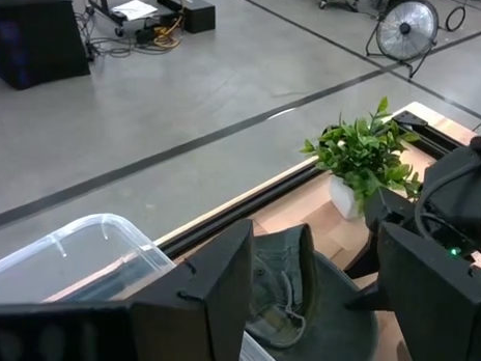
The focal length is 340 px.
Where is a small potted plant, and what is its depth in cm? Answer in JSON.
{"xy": [357, 148], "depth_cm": 45.9}
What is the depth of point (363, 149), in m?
0.454
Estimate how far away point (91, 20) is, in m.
2.934
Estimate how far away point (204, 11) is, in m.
3.013
